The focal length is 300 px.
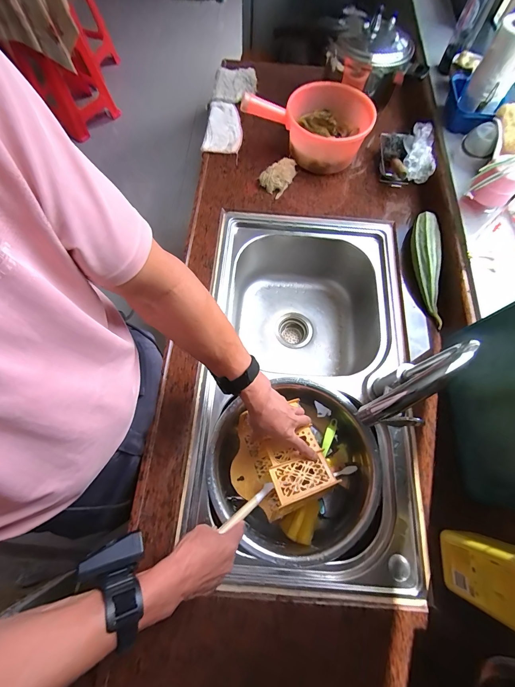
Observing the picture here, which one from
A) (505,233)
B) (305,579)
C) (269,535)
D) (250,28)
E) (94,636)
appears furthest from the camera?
(250,28)

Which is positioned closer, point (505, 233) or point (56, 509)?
point (56, 509)

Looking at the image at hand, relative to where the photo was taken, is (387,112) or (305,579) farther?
(387,112)

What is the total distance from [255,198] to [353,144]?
257 mm

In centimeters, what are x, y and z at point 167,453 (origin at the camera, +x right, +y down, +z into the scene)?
(-16.1, 19.6, 53.8)

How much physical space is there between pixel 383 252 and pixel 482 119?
0.351 meters

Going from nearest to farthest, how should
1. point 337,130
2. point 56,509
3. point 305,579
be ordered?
1. point 56,509
2. point 305,579
3. point 337,130

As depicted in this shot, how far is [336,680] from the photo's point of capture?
43.8 cm

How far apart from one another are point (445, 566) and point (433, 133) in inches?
36.98

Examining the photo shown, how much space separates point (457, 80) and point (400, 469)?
2.971ft

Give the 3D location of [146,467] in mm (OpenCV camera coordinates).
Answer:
(-194, 216, 527)

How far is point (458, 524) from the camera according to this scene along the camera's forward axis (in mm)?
518

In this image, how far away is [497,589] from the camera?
38.9 cm

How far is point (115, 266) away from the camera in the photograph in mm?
290

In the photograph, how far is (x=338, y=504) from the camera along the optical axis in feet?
1.996

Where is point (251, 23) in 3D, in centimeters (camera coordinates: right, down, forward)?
(-2.9, -161.5, 152.2)

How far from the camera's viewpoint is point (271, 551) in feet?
1.706

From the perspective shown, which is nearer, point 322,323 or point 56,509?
point 56,509

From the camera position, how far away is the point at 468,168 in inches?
27.05

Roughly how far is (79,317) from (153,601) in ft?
1.042

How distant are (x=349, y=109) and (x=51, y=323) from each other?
2.948ft

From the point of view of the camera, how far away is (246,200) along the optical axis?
0.763m

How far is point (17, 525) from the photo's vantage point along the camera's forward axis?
337 millimetres
